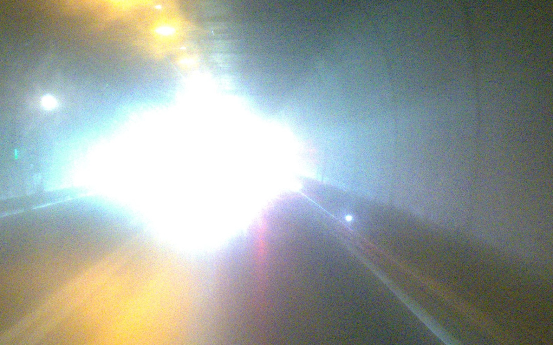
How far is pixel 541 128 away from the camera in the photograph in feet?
47.4

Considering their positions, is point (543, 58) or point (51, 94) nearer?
point (543, 58)

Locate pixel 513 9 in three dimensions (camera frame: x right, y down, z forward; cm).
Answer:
(300, -205, 1533)

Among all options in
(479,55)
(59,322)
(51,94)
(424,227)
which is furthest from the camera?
(51,94)

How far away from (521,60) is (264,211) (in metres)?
22.5

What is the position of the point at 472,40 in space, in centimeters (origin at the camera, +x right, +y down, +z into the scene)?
(297, -199, 1828)

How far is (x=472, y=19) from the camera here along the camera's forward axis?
17939 millimetres

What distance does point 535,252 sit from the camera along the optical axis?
13.9 metres

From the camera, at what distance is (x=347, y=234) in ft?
74.0

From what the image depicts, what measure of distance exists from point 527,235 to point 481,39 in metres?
4.39

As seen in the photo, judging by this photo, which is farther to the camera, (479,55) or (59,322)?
(479,55)

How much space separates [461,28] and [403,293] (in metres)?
7.21

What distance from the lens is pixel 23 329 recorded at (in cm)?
1006

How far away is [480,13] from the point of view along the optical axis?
57.7 feet

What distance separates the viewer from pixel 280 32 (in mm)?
36134

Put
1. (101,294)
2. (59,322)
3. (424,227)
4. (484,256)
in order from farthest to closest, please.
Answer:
(424,227) > (484,256) > (101,294) > (59,322)

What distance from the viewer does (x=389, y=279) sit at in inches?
564

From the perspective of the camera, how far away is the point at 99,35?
36152mm

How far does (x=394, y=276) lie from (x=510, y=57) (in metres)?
3.47

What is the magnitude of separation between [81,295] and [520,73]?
256 inches

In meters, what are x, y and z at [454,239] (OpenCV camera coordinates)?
(2.72, 1.02, 18.43)

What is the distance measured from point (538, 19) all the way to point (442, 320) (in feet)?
15.9

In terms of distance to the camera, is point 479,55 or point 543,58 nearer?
point 543,58
